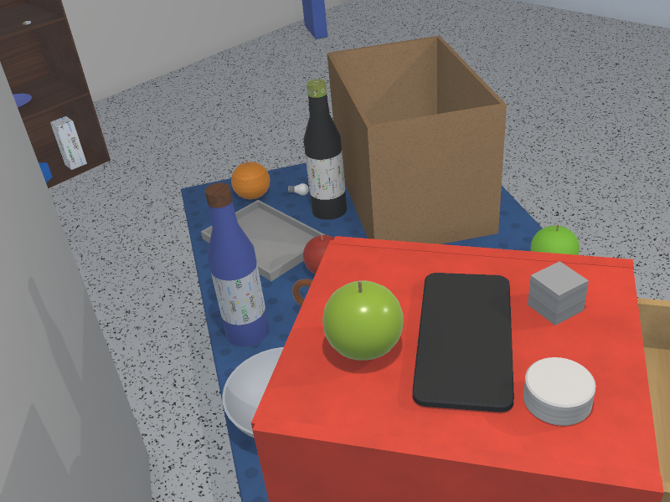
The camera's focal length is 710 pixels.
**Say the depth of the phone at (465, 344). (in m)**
0.554 m

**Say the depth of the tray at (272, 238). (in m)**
1.152 m

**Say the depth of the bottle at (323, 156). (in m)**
1.116 m

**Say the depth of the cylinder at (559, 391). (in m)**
0.491 m

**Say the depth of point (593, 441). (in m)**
0.480 m

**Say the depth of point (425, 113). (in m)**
1.299 m

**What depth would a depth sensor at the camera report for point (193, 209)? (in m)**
1.249 m

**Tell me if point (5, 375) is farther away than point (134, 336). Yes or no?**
no

